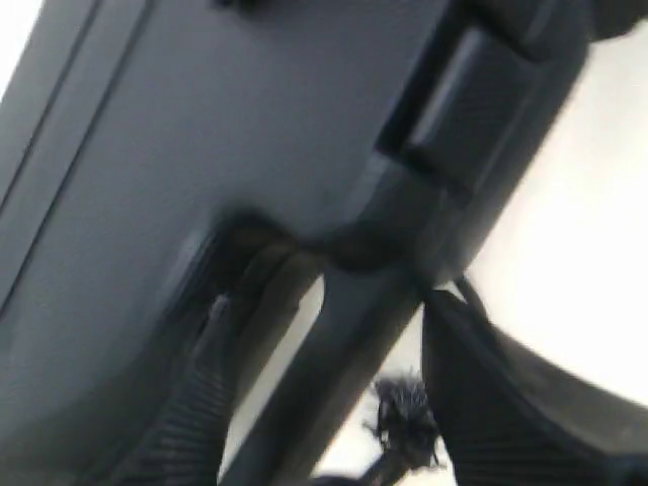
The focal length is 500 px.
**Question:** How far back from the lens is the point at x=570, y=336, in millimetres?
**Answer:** 253 millimetres

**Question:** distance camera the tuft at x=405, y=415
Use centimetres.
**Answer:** 26.0 centimetres

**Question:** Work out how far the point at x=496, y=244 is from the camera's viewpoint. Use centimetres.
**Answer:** 25.3 centimetres

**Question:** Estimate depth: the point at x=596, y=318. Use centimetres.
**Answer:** 25.1 centimetres

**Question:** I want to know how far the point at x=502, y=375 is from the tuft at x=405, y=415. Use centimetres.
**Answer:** 19.9 centimetres

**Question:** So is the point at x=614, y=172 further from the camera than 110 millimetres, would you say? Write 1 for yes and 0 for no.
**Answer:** 1

